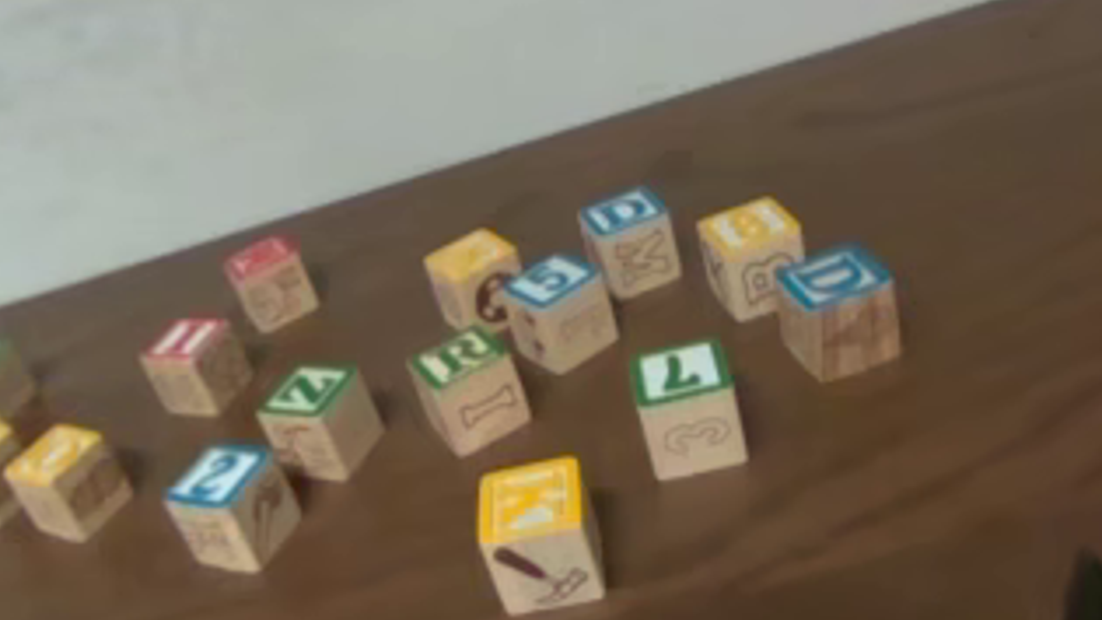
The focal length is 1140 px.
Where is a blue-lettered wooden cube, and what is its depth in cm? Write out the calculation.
Pixel: (837, 285)
Edges: (820, 253), (859, 370)
Apparent size = sqrt((859 - 820)**2 + (370 - 253)**2) = 123 px
True size ~ 4.1 cm
Depth = focal length * true size / apparent size = 1140 * 4.1 / 123 = 38.0 cm
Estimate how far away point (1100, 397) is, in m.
0.34
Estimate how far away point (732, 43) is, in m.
0.61
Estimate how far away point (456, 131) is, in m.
0.62
